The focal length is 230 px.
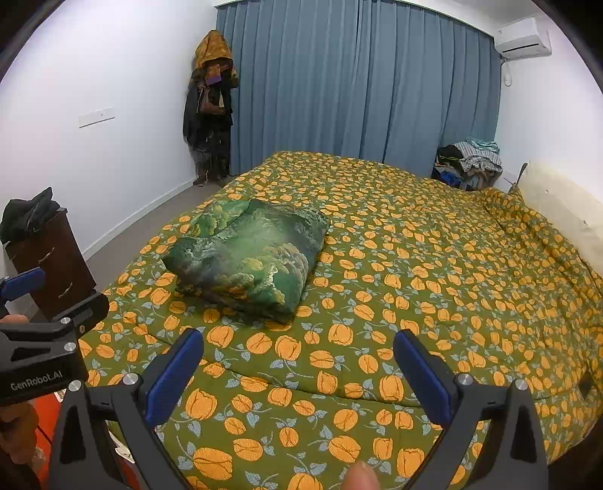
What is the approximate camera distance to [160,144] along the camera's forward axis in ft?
5.393

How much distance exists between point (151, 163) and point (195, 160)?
637 millimetres

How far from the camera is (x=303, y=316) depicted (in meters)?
0.423

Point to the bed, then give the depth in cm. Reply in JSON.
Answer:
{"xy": [452, 264], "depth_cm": 61.6}

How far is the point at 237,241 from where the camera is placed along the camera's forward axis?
0.429 metres

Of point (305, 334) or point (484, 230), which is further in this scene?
point (484, 230)

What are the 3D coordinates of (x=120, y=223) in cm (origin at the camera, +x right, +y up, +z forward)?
(-147.6, 30.9, 151.0)

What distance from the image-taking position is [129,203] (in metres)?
1.555

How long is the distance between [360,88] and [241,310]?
2262mm

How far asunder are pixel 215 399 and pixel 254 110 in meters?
2.554

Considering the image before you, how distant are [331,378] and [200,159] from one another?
100.10 inches

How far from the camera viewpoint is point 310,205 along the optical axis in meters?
0.839

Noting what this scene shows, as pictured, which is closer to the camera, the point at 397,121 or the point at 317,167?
the point at 317,167

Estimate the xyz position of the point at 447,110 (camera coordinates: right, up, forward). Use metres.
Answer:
(1.521, 1.499, 1.567)

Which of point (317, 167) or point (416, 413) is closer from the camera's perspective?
point (416, 413)

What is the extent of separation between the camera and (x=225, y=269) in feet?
1.253

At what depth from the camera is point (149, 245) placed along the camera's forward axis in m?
0.566

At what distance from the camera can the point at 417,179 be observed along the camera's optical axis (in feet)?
4.472
